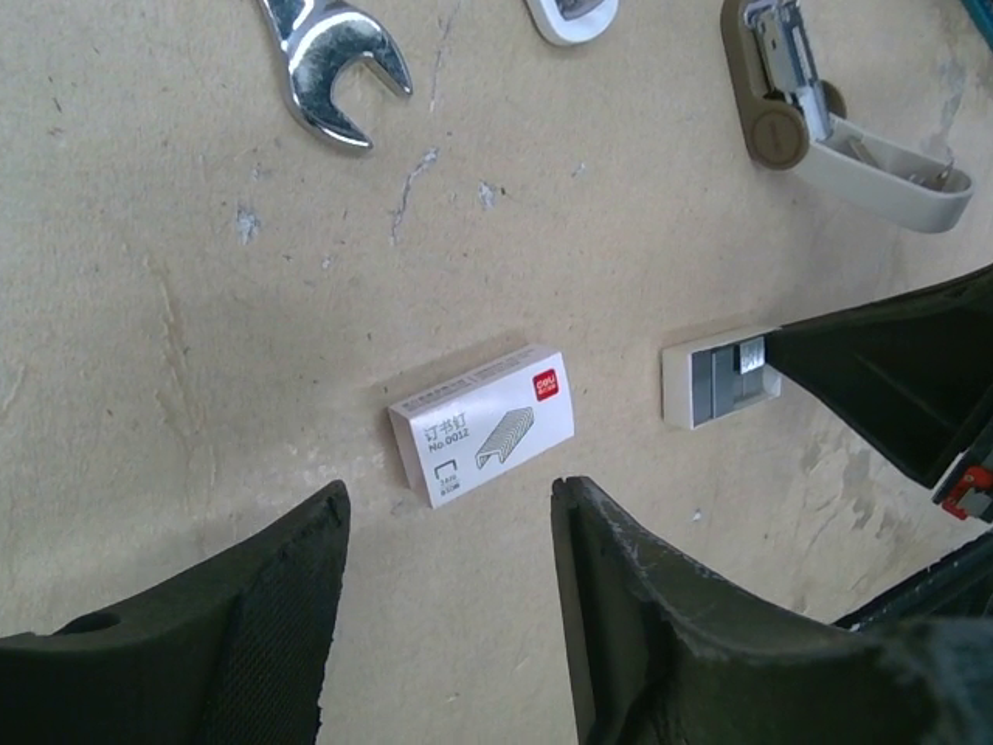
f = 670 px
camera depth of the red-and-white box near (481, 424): 19.5 cm
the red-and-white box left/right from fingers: right 0.3 cm
